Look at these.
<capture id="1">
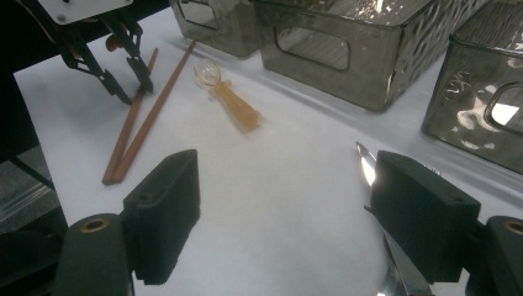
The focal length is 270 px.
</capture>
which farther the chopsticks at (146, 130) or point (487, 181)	chopsticks at (146, 130)
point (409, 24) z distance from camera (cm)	17.8
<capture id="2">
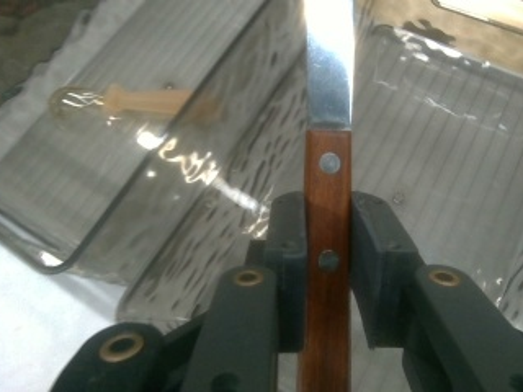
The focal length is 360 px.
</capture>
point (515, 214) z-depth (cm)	20.2
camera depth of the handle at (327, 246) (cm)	8.4
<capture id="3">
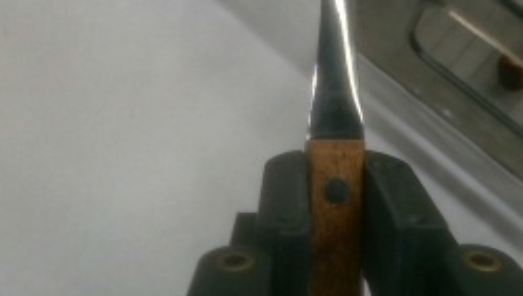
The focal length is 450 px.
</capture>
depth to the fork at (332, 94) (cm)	8.7
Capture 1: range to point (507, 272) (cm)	5.1
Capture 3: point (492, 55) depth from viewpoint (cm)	19.1
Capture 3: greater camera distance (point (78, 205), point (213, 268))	point (78, 205)
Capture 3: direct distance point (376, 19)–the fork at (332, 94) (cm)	9.4
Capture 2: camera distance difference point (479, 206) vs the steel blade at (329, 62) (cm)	12.3
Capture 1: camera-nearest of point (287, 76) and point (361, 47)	point (361, 47)
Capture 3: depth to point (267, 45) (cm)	20.2
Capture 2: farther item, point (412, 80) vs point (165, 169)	point (412, 80)
